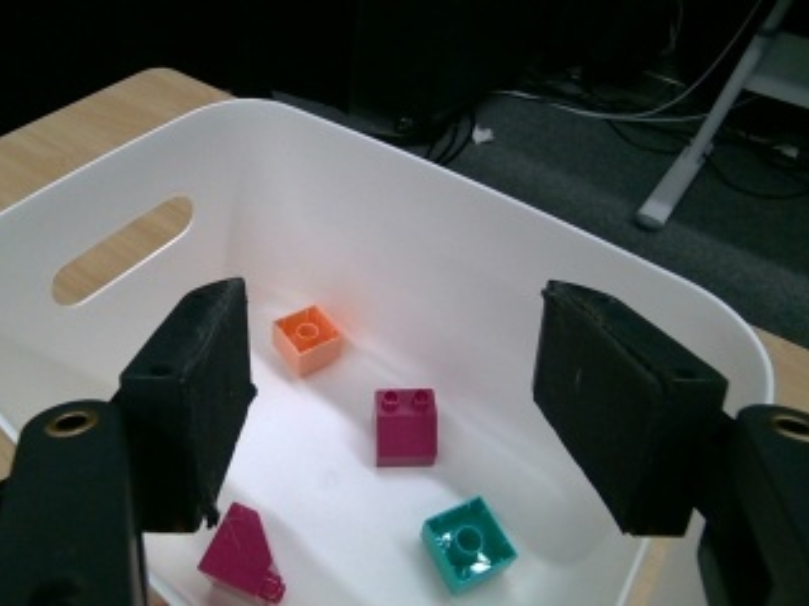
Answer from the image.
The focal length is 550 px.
The magenta brick seen at (405,410) has a width of 3.2 centimetres.
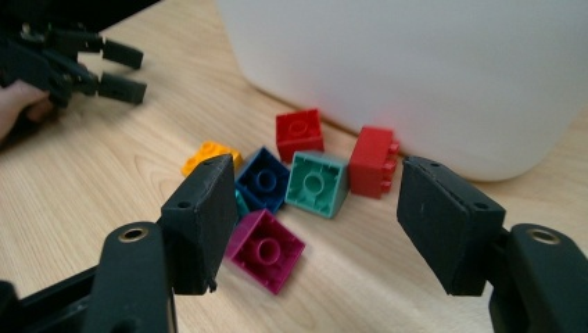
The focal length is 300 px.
The red block seen at (372,161) has a width of 2.4 centimetres.
